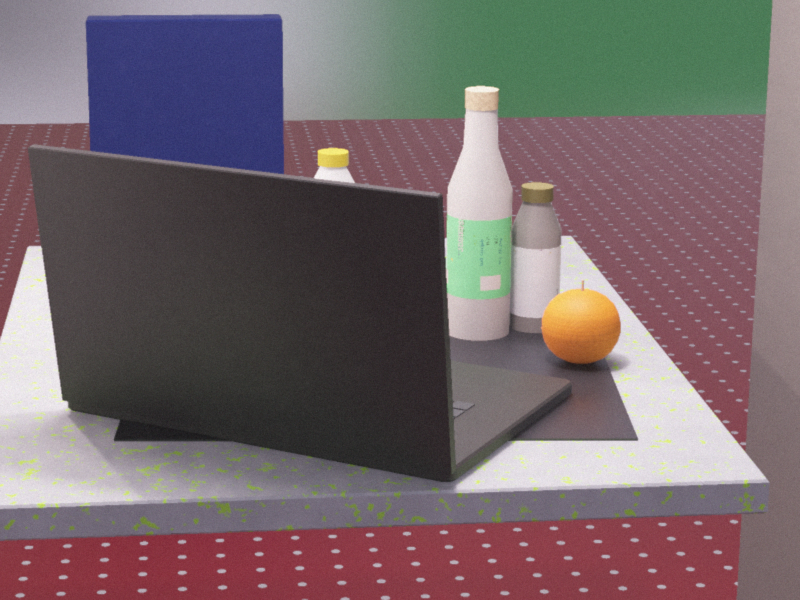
From the camera's viewpoint, is the point at (x=652, y=303) closer in than the point at (x=251, y=352)?
No

Checking: how far is the laptop @ (x=267, y=313) from my camera right now?
1.47 meters

Can you tell if the bottle @ (x=534, y=258) is more than 4.5 meters away from the camera?
No

Okay, how far behind the point at (x=333, y=429) does the point at (x=529, y=232) sit?
0.32 meters

closest to cam between the point at (x=90, y=590) and the point at (x=646, y=267)?
The point at (x=90, y=590)

